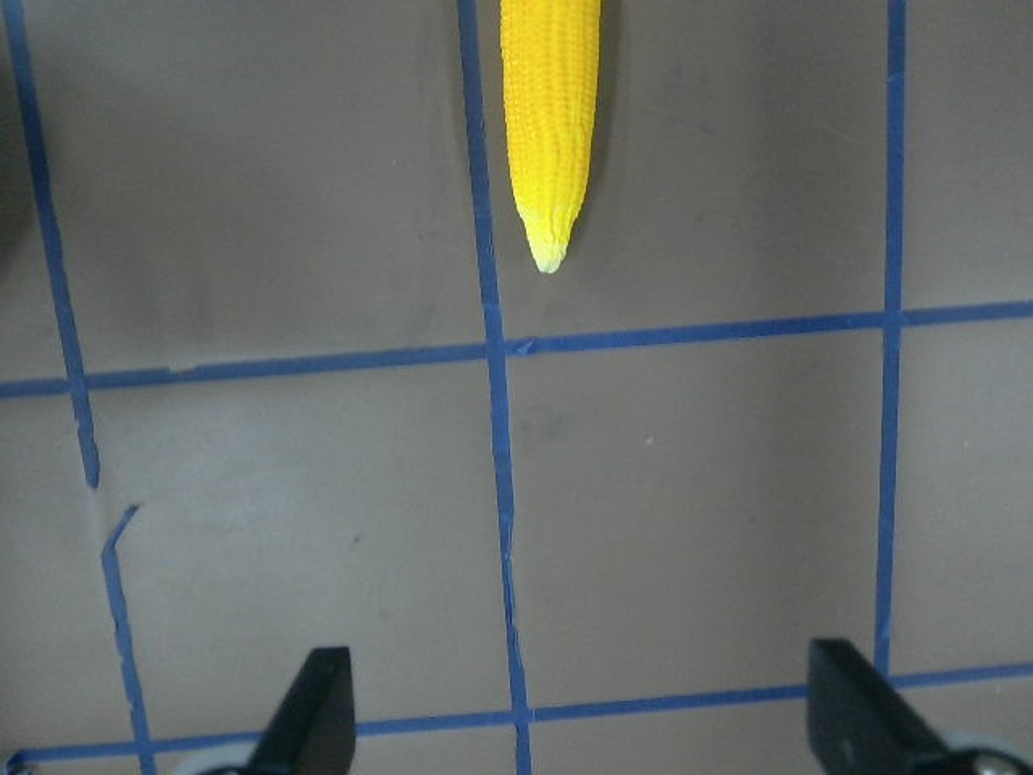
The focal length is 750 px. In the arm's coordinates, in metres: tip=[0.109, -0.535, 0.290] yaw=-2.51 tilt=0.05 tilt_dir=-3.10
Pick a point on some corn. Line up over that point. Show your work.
Corn: pixel (551, 36)
Spot straight below the gripper: (525, 425)
Error right in the picture ≈ 0.015 m
Error up in the picture ≈ 0.201 m
Picture right, in the arm's axes = (cos(yaw), sin(yaw)) = (cos(-2.51), sin(-2.51)) = (-0.807, -0.590)
Picture up, in the arm's axes = (-sin(yaw), cos(yaw)) = (0.590, -0.807)
Move = error right · picture right + error up · picture up = 0.015 · (-0.807, -0.590) + 0.201 · (0.590, -0.807) = (0.106, -0.171) m
Target = tip + move = (0.109, -0.535) + (0.106, -0.171) = (0.215, -0.706) m
Length of the move = √(0.106² + (-0.171)²) = 0.201 m
Already lined up (within 0.02 m)? 0.201 ≥ 0.02, so no
